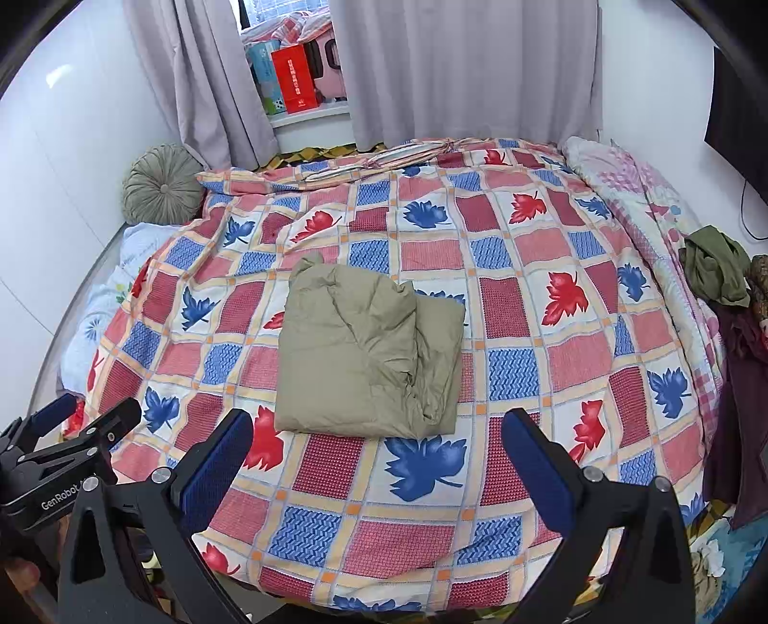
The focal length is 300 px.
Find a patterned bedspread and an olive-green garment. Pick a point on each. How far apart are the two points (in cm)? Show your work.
Patterned bedspread: pixel (571, 336), depth ~ 48.8 cm
Olive-green garment: pixel (369, 354), depth ~ 44.3 cm
Difference across the image ~ 39.6 cm
Depth difference = 48.8 - 44.3 = 4.5 cm
Total distance = sqrt(difference across the image**2 + depth difference**2) = sqrt(39.6**2 + 4.5**2) = 39.9 cm
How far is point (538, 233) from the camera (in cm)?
64.0
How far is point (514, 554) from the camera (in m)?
0.304
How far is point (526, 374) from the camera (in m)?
0.480
